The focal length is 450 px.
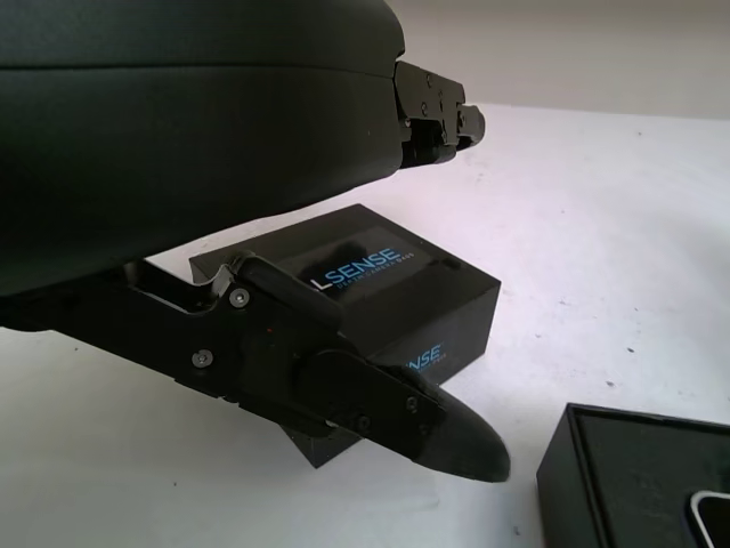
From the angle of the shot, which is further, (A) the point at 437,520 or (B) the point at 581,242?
(B) the point at 581,242

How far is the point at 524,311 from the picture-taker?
224 mm

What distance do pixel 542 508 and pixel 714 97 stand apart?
0.483m

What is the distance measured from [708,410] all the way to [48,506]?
242mm

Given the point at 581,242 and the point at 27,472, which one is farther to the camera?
the point at 581,242

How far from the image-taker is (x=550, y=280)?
0.795 ft

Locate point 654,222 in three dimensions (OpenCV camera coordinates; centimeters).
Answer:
(18.9, -3.1, 28.8)

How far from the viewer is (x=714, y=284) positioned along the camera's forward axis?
0.239m

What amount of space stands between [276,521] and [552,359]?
133 millimetres

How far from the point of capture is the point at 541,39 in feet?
1.443

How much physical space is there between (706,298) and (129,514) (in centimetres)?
27.6

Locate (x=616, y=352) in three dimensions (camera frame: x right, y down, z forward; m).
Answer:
(0.116, 0.038, 0.203)

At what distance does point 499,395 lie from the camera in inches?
7.24

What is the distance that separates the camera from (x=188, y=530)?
0.446 feet

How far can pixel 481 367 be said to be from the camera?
0.195 meters

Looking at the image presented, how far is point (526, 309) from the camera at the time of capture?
0.736 ft

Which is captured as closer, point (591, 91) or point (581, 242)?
point (581, 242)

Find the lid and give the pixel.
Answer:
(376, 285)
